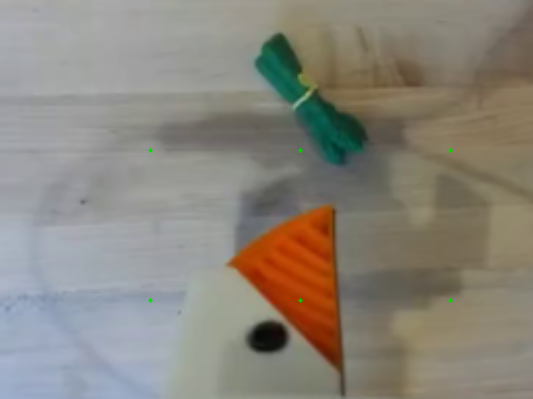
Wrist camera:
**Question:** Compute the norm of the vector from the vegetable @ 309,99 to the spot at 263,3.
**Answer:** roughly 8.1cm

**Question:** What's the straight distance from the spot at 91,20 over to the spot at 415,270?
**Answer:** 29.4cm

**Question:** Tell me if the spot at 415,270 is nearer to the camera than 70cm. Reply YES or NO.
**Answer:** YES

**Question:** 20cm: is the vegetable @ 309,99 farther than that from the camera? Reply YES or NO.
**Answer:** YES

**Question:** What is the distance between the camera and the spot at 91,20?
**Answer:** The camera is 39.6cm from the spot at 91,20.

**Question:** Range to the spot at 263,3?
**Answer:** I'd say 39.4cm.

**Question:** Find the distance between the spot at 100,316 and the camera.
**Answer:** Maybe 40.7cm.

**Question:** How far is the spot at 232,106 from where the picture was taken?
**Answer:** 39.7cm.

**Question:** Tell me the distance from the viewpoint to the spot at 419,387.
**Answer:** Maybe 40.7cm.

